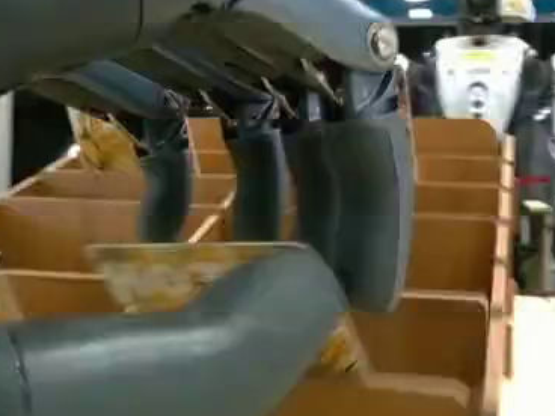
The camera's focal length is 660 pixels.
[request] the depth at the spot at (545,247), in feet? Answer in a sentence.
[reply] The spot at (545,247) has a depth from the camera of 6.7 feet.
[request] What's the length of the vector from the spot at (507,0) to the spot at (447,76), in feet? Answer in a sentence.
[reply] From the spot at (507,0) to the spot at (447,76) it is 0.9 feet.
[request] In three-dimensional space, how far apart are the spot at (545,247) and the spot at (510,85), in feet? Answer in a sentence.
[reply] The vector from the spot at (545,247) to the spot at (510,85) has a length of 1.8 feet.
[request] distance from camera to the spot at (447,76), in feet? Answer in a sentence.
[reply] The distance from the camera to the spot at (447,76) is 6.5 feet.
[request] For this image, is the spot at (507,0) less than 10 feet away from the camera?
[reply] Yep
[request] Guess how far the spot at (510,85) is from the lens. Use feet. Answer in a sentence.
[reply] From the viewpoint of this photo, the spot at (510,85) is 6.2 feet away.
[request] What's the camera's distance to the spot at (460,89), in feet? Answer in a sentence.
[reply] The camera's distance to the spot at (460,89) comes out to 6.4 feet.
